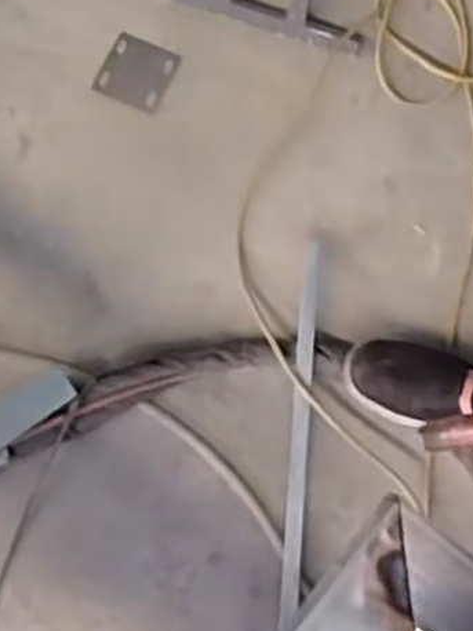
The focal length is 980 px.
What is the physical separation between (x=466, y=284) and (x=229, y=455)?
40.4cm

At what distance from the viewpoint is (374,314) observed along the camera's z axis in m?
1.335

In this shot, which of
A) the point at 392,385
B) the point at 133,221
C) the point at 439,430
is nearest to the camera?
the point at 439,430

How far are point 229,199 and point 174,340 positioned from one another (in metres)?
0.225

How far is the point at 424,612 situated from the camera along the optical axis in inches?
20.84

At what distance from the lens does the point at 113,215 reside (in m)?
1.396

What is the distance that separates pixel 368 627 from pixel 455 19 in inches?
44.73

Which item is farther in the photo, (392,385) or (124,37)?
(124,37)

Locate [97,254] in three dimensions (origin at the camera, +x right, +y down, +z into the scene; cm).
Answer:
(-19.6, -8.7, 137.8)

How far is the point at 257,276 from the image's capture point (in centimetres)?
137.7

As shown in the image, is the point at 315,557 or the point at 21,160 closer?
the point at 315,557

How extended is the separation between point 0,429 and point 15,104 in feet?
1.600

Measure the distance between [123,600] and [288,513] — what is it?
23.8 cm

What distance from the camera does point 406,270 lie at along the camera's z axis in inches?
53.27

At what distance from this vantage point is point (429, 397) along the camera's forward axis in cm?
123.2

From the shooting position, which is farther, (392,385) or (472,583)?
(392,385)

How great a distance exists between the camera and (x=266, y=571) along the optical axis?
1294 mm

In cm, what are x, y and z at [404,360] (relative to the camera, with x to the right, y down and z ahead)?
(21.6, 5.6, 126.7)

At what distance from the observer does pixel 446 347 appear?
1343 mm

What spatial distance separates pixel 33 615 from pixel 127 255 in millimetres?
482

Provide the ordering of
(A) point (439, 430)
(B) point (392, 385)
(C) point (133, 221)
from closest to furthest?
(A) point (439, 430) → (B) point (392, 385) → (C) point (133, 221)

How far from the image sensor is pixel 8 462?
1.302 meters

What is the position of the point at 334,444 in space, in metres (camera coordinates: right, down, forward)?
(0.129, 0.168, 1.316)
